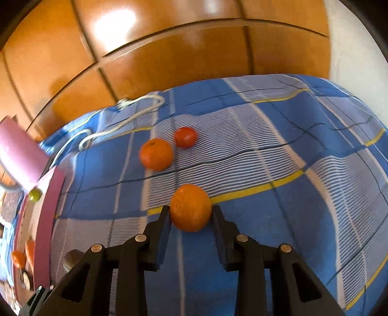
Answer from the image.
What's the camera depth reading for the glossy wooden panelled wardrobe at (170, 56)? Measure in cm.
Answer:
28.8cm
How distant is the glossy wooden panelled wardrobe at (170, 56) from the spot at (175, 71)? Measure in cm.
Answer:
4.5cm
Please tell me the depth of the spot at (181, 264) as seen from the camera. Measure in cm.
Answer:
10.3cm
